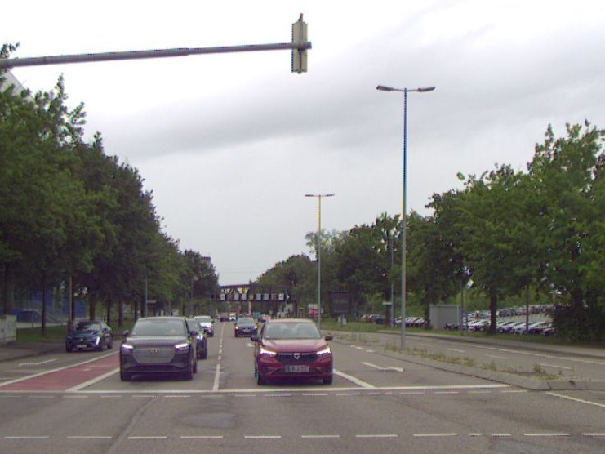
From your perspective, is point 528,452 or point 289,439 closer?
point 528,452

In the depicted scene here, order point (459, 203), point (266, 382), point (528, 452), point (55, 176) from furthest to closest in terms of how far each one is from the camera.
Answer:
point (459, 203), point (55, 176), point (266, 382), point (528, 452)

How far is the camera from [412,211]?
62.0 metres

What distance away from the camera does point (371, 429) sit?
32.8ft

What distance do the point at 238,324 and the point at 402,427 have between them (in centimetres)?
5071

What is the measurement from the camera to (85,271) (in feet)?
212

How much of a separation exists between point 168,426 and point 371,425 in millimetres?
2654

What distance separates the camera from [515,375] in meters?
17.3

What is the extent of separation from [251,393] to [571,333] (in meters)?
37.4

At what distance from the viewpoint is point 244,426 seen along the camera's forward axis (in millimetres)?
10086

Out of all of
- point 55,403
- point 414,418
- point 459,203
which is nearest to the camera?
point 414,418

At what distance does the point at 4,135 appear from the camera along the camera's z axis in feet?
107

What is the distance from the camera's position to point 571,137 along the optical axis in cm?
4891

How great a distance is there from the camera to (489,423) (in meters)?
10.6

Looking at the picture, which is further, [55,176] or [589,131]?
[589,131]

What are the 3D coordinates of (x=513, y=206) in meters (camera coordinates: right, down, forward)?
(11.99, -1.05, 47.38)

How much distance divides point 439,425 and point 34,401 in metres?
6.82

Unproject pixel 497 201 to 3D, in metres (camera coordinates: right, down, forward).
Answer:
(11.45, -1.39, 48.83)

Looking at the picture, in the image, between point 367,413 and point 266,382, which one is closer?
point 367,413

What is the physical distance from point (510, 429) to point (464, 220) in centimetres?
4137

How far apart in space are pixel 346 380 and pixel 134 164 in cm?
6038

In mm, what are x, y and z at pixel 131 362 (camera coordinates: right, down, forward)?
(-4226, 3199, 19433)

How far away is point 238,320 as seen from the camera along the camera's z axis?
60522 millimetres
